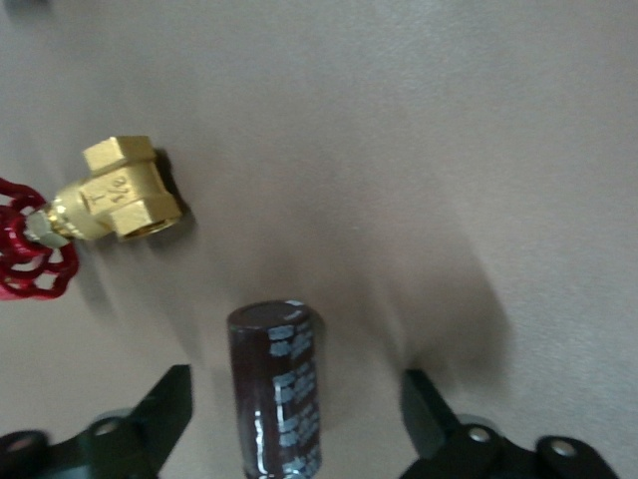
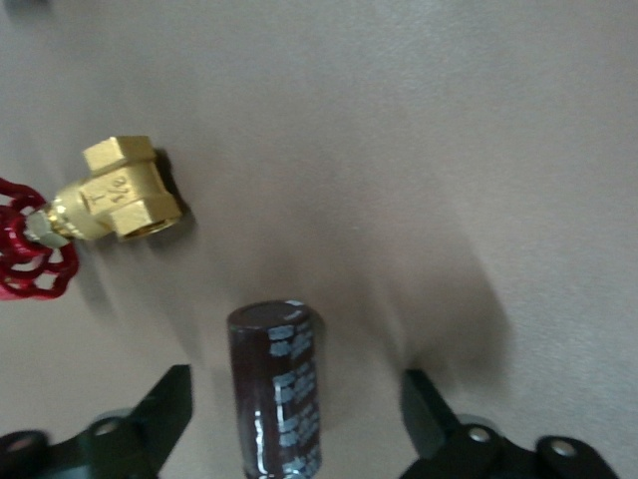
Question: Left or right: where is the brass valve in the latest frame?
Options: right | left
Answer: left

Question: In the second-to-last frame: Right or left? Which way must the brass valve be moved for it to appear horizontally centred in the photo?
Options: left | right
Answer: right

